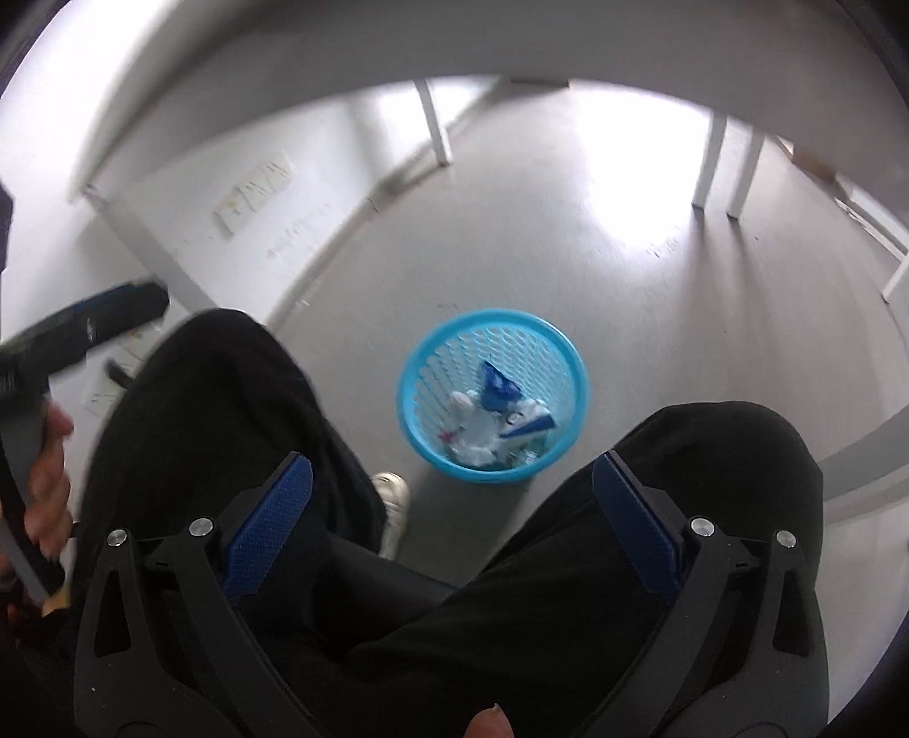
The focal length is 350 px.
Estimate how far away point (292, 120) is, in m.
0.718
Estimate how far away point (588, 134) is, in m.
1.282
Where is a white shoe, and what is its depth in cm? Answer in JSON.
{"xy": [390, 485], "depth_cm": 64.2}
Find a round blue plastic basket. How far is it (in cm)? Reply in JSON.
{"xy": [532, 352], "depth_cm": 57.5}
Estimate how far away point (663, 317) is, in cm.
76.1
